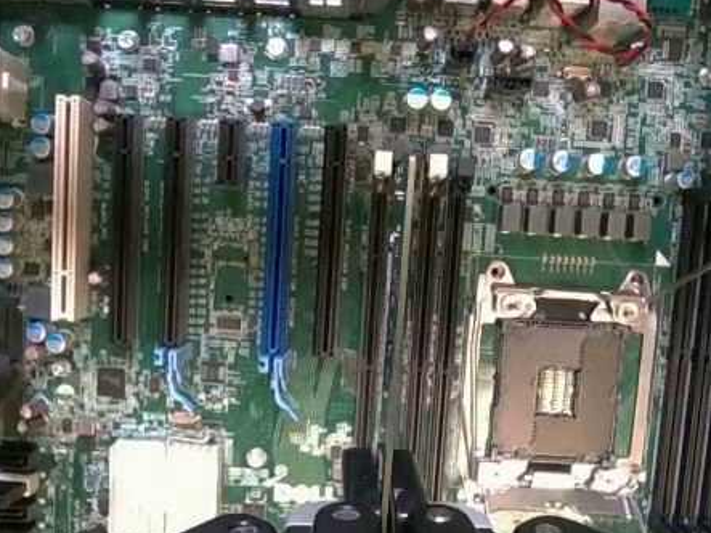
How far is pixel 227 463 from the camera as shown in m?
0.259

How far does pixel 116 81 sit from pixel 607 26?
0.186 meters

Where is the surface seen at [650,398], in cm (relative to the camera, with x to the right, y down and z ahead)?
(12.2, 5.5, 26.2)

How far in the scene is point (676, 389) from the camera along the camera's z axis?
26.0 centimetres

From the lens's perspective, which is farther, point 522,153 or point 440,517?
point 522,153

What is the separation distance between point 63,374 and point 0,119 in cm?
10.6

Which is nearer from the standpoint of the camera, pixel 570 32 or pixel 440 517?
pixel 440 517

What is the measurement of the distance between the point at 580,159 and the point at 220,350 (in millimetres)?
164

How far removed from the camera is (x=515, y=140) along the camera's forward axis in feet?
0.838

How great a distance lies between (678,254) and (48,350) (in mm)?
256

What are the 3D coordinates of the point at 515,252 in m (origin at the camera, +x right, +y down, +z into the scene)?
(0.064, -0.005, 0.257)

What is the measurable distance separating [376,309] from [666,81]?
0.146 metres

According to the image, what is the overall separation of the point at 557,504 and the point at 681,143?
15.3 cm

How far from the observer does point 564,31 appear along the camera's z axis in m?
0.254

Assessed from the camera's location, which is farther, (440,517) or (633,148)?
(633,148)

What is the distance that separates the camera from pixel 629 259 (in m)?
0.259

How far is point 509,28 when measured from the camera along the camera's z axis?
0.253m

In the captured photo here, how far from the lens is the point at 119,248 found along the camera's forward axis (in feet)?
0.798

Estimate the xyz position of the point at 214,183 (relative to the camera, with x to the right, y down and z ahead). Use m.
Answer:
(-0.057, -0.033, 0.253)

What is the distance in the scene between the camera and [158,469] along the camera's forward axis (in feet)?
0.820

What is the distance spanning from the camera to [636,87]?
0.839 ft
